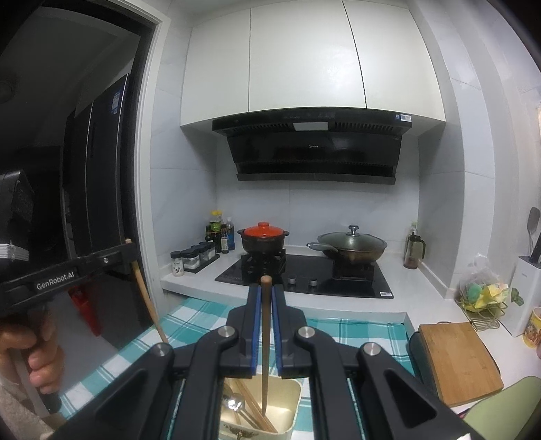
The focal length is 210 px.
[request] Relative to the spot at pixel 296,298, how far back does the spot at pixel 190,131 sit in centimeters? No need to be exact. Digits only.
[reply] 29
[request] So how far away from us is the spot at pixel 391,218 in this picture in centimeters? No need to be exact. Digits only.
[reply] 108
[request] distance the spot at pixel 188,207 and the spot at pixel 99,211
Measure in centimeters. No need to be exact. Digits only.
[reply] 53
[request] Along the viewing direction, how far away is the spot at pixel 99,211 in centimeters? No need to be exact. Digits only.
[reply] 88
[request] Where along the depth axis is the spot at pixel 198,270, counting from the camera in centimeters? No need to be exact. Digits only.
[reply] 98
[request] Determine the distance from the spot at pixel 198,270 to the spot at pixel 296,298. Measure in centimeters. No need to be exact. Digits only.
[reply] 51
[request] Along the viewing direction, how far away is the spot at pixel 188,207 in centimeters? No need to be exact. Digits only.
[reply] 107
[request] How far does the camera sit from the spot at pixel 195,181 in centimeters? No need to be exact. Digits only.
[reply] 113
